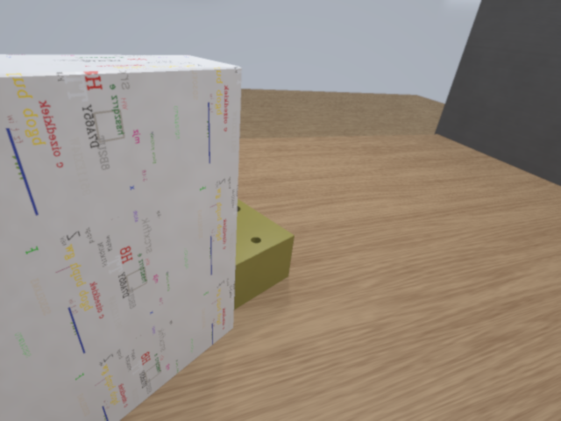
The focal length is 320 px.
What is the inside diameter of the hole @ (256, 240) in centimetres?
1.0 cm.
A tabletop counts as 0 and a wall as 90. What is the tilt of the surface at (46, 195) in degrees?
90°.
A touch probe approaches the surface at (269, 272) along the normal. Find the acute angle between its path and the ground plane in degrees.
0°.
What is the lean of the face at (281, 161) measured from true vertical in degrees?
90°.
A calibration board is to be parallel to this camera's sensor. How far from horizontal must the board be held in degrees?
60°.
